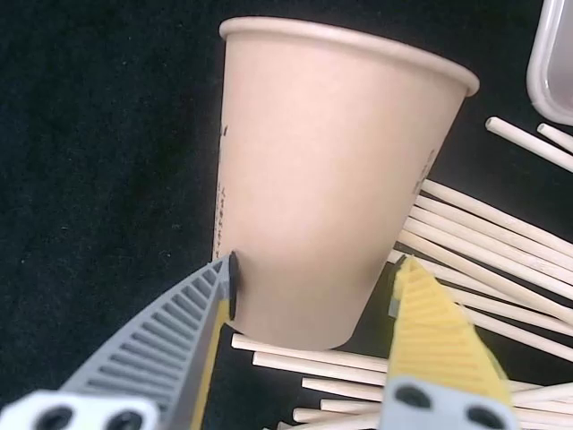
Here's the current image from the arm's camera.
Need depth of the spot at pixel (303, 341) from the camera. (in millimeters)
133 mm
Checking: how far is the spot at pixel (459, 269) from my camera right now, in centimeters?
17.2 cm
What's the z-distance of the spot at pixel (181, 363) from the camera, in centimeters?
8.6 cm
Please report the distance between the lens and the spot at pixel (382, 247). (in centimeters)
12.3 cm
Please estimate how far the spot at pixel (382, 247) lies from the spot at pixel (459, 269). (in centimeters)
6.8 cm
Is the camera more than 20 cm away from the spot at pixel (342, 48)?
no
